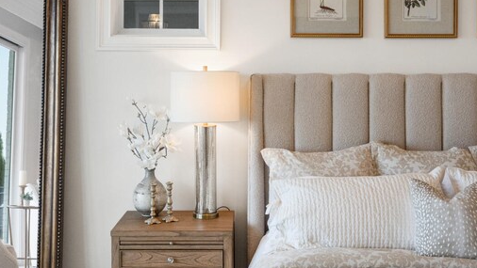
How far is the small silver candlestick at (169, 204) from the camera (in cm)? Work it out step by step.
Endpoints: (167, 181), (173, 222)
Physical span ≈ 22.2 cm
Span in the image = √((173 − 167)² + (222 − 181)²) = 41 px
Focal length ≈ 720 px
Depth = focal length × physical span / span in the image = 720 × 22.2 / 41 = 389.9 cm
